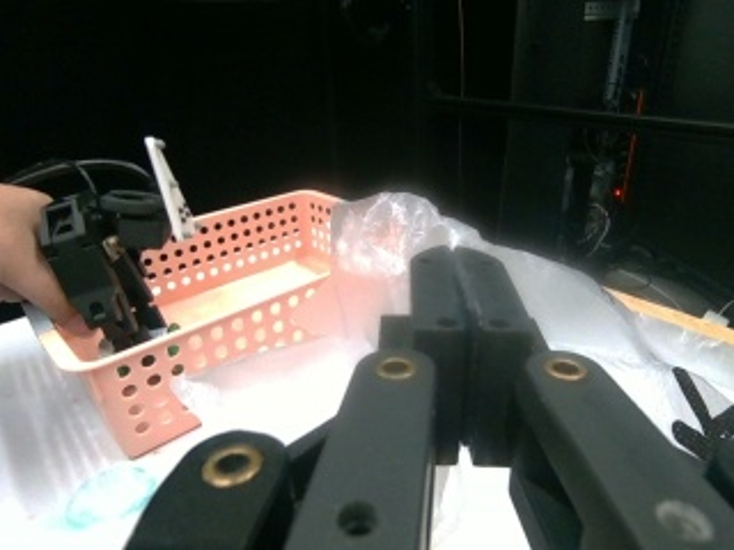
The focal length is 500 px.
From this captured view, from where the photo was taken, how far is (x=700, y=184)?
1625 mm

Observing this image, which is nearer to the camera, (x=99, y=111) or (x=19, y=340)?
(x=19, y=340)

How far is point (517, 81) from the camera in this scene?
4.456 feet

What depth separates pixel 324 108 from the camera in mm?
1460

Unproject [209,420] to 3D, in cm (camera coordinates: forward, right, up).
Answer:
(36.0, -10.9, -10.2)

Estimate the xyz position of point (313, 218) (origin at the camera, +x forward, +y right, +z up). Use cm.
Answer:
(58.6, -6.0, 6.5)

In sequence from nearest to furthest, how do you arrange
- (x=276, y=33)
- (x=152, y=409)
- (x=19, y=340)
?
(x=152, y=409) < (x=19, y=340) < (x=276, y=33)

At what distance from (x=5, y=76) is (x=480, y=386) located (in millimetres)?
1167

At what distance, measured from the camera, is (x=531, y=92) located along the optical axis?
4.643 ft

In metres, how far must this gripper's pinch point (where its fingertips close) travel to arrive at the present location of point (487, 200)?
1.496

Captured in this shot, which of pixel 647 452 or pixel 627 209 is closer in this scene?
pixel 647 452

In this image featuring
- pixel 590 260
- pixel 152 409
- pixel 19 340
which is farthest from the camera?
pixel 590 260

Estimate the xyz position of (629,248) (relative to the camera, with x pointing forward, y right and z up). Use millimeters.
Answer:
(1970, 1089, 110)

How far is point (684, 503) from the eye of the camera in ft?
0.155

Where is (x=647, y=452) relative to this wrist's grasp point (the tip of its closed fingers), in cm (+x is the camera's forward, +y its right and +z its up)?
(-5.7, 1.3, -1.4)

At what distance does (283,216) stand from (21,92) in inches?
28.53

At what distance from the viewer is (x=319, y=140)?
1486 millimetres

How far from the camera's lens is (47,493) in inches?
12.66

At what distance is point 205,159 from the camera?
4.150 ft

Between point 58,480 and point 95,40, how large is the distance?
0.972 m

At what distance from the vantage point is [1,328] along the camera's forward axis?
512 millimetres

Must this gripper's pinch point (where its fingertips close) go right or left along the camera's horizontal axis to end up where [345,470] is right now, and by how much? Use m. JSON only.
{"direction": "left", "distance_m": 0.021}

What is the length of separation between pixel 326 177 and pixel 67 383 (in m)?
1.206

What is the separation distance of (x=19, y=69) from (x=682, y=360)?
3.785 ft

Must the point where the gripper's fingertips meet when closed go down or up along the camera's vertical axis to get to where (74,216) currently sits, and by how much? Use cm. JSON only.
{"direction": "up", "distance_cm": 4.4}

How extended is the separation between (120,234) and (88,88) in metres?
0.864

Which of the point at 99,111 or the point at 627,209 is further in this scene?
the point at 627,209
